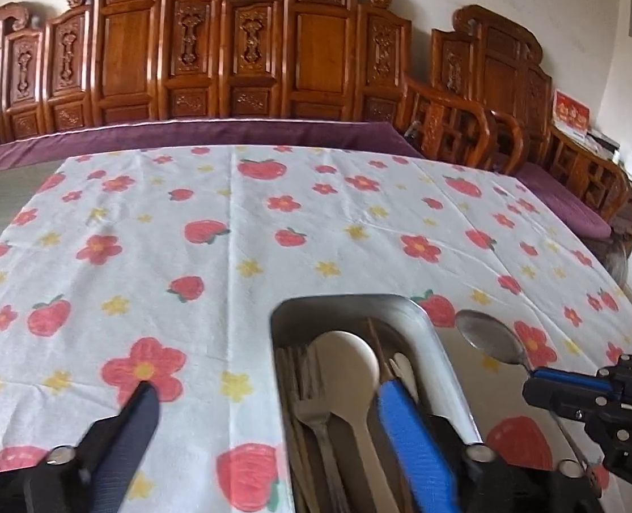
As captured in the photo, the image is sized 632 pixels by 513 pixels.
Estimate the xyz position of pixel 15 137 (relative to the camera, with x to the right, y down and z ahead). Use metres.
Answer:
(-1.187, -0.539, 0.962)

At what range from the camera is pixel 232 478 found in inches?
7.31

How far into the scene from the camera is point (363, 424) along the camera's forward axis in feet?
0.72

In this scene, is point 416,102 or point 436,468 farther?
point 416,102

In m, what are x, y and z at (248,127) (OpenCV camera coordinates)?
(-0.205, -0.418, 1.053)

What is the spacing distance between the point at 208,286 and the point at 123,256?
0.11 metres

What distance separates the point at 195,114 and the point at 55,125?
57.4 centimetres

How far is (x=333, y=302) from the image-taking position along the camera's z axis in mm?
261

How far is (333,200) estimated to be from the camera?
490 mm

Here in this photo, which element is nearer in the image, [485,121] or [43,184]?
[43,184]

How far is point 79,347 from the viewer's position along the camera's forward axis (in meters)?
0.24

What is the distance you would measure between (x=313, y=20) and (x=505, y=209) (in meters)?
0.96

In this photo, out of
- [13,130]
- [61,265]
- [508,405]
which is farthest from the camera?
[13,130]

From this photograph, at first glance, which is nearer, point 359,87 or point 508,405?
point 508,405

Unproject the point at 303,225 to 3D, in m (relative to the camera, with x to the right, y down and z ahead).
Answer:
(-0.015, -0.038, 0.428)

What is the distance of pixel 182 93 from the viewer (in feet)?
3.58

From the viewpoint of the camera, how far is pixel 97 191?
1.456 ft

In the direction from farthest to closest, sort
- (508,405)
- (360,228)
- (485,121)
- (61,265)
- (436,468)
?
(485,121)
(360,228)
(61,265)
(508,405)
(436,468)

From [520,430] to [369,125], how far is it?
3.761 feet

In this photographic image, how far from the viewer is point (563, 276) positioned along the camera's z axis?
1.480 ft

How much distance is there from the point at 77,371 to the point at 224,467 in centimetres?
14.4

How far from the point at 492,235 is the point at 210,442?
48.4 centimetres

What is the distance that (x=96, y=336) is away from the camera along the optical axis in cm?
25.2
